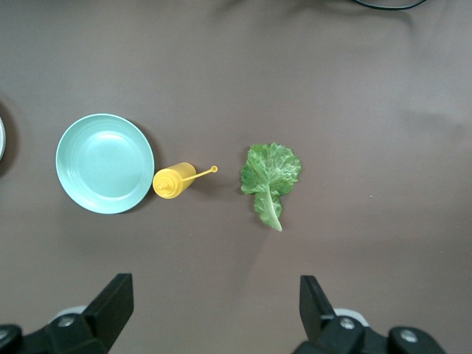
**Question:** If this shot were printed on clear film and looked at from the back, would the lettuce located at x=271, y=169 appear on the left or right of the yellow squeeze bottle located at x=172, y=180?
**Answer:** left

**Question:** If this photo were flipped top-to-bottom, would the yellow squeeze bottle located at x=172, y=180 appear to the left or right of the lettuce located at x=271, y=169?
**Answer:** left

